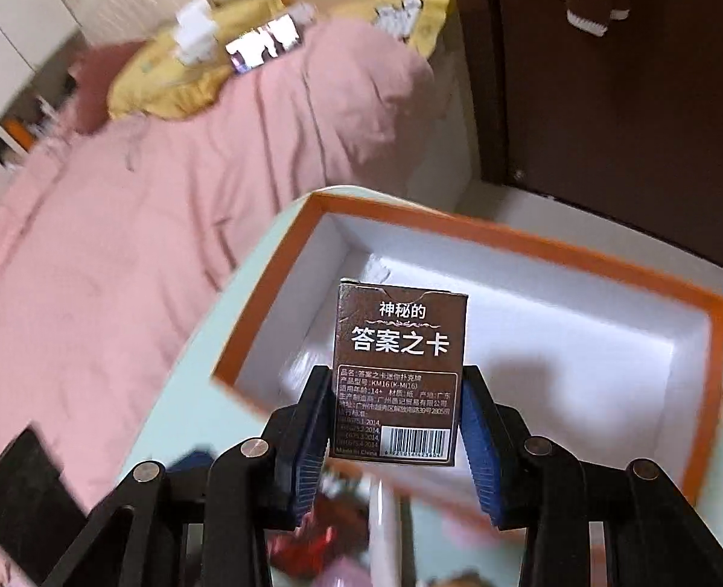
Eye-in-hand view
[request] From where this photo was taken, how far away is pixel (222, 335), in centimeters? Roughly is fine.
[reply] Depth: 28 cm.
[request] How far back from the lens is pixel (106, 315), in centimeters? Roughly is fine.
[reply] 49 cm or so.
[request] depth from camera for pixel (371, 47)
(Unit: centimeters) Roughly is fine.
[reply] About 48 cm.
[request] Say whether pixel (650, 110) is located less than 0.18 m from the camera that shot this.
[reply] no
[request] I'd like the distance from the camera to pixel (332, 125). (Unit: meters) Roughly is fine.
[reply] I'd estimate 0.46 m.
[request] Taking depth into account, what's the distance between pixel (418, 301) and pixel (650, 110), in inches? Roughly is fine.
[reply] Looks like 26 in.
